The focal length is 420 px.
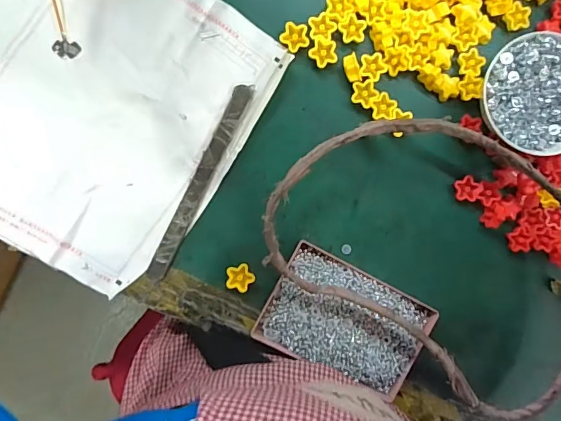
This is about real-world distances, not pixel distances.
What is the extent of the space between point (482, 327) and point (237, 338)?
10.24 inches

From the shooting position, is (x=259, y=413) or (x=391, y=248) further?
(x=391, y=248)

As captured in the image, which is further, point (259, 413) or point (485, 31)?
point (485, 31)

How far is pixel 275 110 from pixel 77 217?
0.207 meters

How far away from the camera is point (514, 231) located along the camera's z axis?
1.338ft

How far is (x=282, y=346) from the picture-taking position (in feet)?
1.382

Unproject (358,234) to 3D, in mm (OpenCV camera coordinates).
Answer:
(82, 24, 423)

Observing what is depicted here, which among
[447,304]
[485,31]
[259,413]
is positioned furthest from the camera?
[447,304]

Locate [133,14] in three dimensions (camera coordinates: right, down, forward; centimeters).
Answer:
(-13.0, -18.0, 41.5)

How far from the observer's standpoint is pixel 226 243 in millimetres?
431

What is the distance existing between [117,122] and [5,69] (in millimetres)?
101

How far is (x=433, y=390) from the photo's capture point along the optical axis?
432 mm

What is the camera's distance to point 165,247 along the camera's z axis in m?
0.426

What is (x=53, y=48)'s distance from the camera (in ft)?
1.375

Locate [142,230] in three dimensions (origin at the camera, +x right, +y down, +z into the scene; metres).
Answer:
(-0.127, 0.020, 0.430)

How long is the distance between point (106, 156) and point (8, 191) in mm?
87

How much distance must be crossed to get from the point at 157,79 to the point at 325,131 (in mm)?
163

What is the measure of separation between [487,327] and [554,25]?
1.053 feet

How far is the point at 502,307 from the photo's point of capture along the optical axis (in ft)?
1.401

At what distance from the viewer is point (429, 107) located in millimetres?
414

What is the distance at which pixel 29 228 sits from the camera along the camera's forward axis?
0.427m

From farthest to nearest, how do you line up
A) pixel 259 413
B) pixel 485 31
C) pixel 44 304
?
pixel 44 304 > pixel 485 31 > pixel 259 413

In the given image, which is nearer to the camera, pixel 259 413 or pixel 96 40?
pixel 259 413
